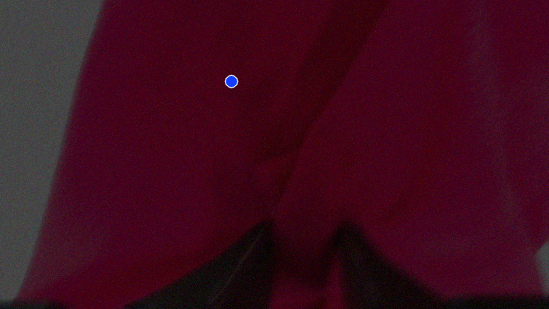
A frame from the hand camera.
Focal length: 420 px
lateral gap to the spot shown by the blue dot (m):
left: 0.023
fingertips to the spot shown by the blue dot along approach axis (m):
0.027
